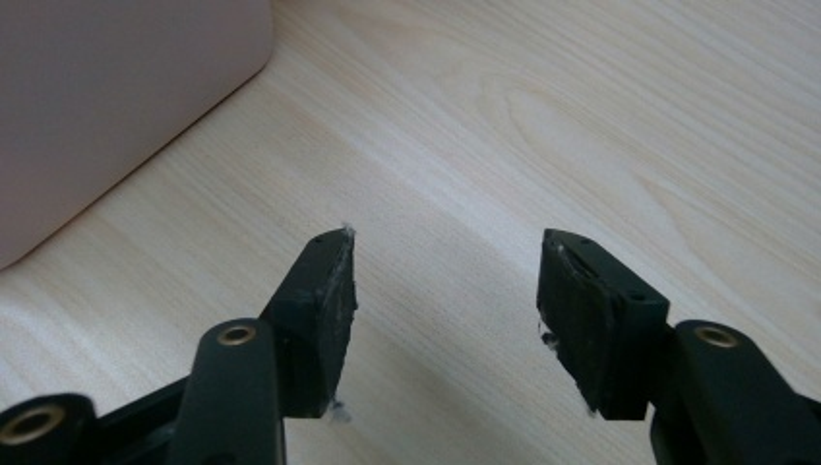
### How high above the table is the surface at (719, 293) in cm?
0.0

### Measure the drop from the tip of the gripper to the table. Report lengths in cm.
4.3

